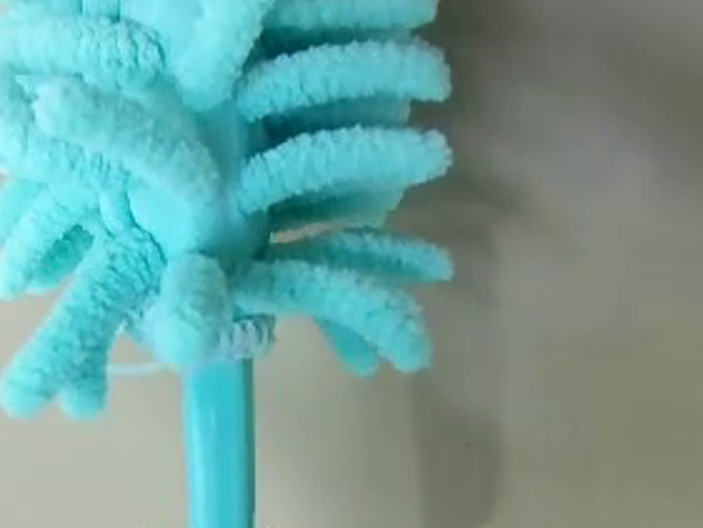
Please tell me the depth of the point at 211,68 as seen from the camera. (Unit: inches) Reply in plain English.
Seen from the camera, the point at 211,68 lies at a depth of 4.0 inches.
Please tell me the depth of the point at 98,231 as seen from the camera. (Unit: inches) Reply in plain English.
Seen from the camera, the point at 98,231 lies at a depth of 4.5 inches.
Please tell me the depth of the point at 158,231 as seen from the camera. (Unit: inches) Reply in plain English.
Seen from the camera, the point at 158,231 lies at a depth of 4.3 inches.
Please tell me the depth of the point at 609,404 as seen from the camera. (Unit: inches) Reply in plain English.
Seen from the camera, the point at 609,404 lies at a depth of 7.7 inches.
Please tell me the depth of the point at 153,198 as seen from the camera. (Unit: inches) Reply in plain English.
Seen from the camera, the point at 153,198 lies at a depth of 4.2 inches.
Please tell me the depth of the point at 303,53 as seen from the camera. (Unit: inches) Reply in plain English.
Seen from the camera, the point at 303,53 lies at a depth of 4.3 inches.
